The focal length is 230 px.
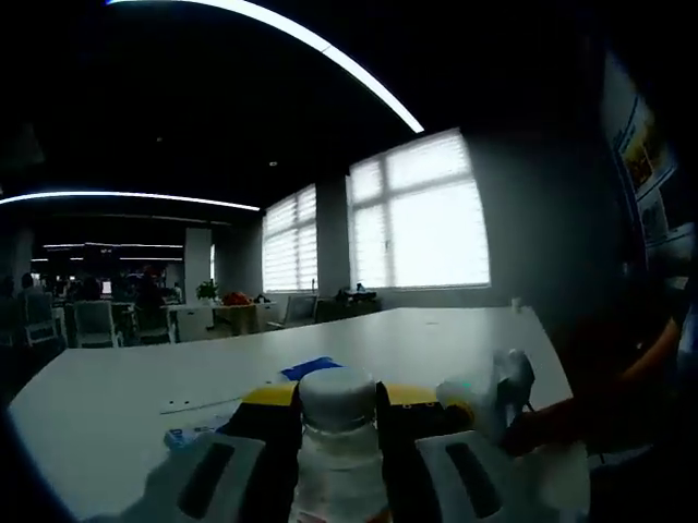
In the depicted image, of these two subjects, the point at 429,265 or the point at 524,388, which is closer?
the point at 524,388

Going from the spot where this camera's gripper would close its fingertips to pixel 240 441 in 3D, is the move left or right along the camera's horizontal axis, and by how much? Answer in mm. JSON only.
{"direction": "left", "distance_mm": 30}

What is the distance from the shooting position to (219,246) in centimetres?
546.9

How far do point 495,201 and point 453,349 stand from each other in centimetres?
185.5

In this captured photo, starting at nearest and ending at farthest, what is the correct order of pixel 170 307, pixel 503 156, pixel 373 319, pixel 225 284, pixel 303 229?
pixel 373 319, pixel 503 156, pixel 170 307, pixel 303 229, pixel 225 284

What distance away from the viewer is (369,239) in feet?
9.395

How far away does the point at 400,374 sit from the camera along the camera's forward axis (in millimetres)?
509

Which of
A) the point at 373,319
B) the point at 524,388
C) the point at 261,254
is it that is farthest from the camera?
the point at 261,254

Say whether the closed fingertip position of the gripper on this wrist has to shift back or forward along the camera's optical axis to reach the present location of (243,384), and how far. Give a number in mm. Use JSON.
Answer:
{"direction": "forward", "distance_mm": 324}

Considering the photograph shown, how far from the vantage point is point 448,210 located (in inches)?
86.45

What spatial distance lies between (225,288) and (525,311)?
19.639ft

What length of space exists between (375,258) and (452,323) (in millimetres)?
1786

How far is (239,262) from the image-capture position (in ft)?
16.977

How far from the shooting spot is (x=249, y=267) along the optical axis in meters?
4.857

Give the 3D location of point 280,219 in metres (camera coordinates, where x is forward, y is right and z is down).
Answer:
(4.157, -1.231, -1.046)

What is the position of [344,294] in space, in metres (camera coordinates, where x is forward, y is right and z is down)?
(2.665, -0.026, 0.226)

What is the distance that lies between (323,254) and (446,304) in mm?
1843

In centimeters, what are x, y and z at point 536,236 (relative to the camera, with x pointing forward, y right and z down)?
(154.3, 170.9, -34.4)

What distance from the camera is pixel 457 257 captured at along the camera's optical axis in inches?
84.48

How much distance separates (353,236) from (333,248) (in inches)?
13.85

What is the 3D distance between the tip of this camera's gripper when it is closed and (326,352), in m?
0.648

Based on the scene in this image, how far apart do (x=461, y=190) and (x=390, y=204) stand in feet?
2.893

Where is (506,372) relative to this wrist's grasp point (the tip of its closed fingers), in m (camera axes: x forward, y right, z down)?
(0.011, 0.126, 0.024)

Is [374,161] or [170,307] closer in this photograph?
[170,307]

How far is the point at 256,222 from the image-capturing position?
184.06 inches

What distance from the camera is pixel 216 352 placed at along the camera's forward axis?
681 mm

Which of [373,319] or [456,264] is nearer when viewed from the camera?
[373,319]
